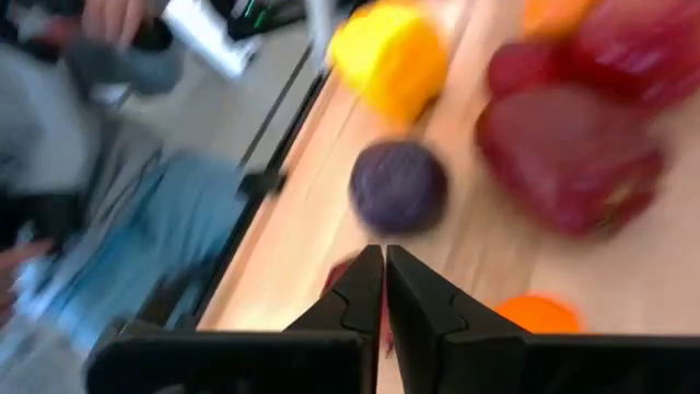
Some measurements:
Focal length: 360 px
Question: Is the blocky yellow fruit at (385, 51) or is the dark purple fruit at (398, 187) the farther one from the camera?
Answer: The blocky yellow fruit, it's more distant.

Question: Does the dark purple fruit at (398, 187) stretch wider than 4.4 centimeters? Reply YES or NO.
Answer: YES

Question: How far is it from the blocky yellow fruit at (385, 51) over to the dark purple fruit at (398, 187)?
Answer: The distance is about 3.6 inches.

